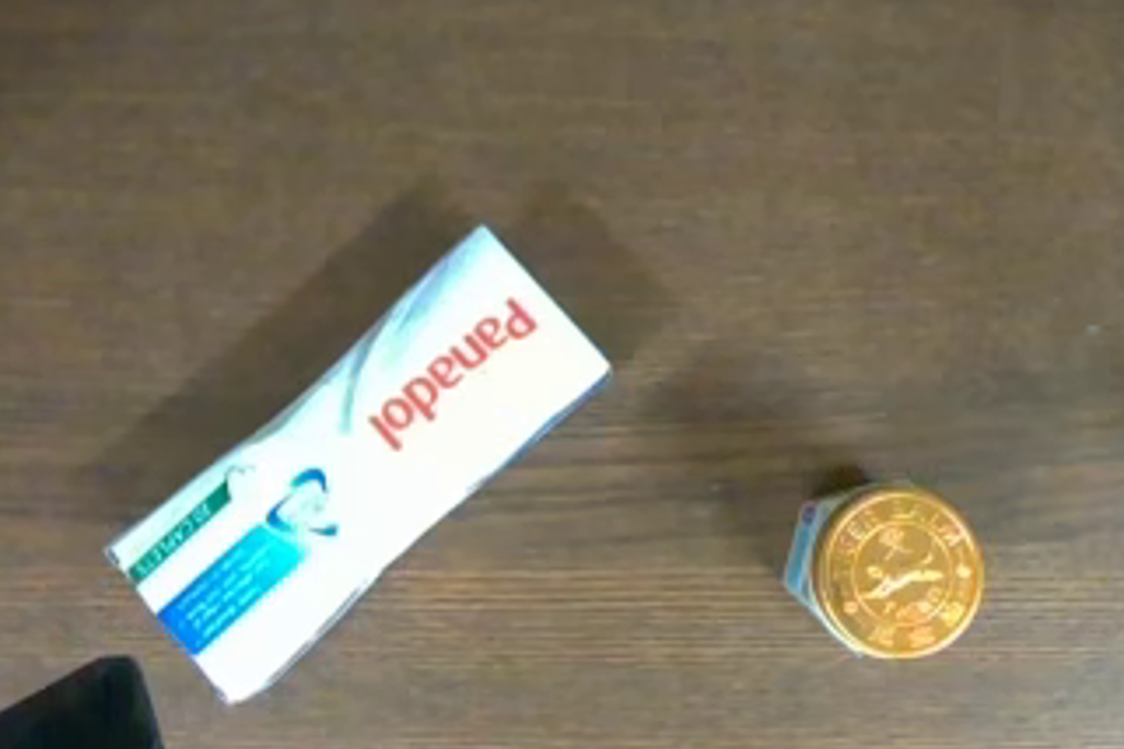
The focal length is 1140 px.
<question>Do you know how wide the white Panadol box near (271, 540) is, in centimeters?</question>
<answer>4.4 cm</answer>
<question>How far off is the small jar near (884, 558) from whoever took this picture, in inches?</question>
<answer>10.3 in</answer>
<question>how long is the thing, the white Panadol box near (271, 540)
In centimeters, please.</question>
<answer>11.9 cm</answer>
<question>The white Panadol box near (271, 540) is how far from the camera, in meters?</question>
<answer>0.271 m</answer>
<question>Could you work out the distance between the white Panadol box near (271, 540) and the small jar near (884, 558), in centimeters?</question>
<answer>14.5 cm</answer>
